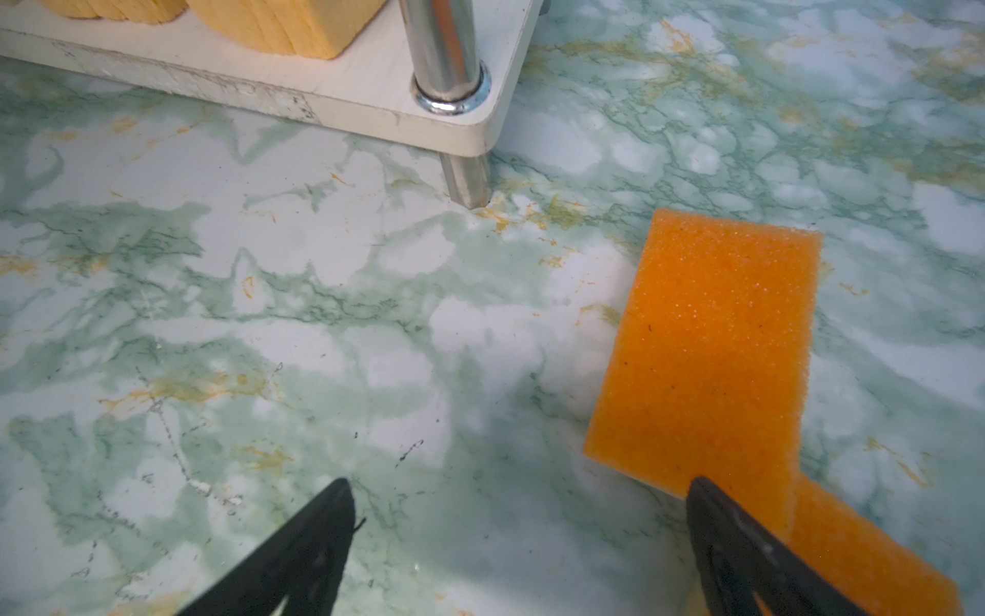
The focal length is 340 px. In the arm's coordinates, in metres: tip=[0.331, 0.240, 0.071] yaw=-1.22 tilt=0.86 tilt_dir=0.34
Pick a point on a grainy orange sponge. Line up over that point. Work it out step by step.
Grainy orange sponge: pixel (699, 407)
Spot straight below the gripper: (514, 479)
Gap right in the picture ≈ 0.070 m
Gap up in the picture ≈ 0.025 m
Picture right, in the arm's axes = (cos(yaw), sin(yaw)) = (cos(-1.22), sin(-1.22)) = (0.344, -0.939)
Picture up, in the arm's axes = (-sin(yaw), cos(yaw)) = (0.939, 0.344)
Move = gap right * picture right + gap up * picture up = 0.070 * (0.344, -0.939) + 0.025 * (0.939, 0.344) = (0.048, -0.057) m
Goal = tip + move = (0.331, 0.240) + (0.048, -0.057) = (0.379, 0.183) m
Length of the move = sqrt(0.048^2 + (-0.057)^2) = 0.075 m
Lined up already (within 0.02 m)? 0.075 >= 0.02, so no
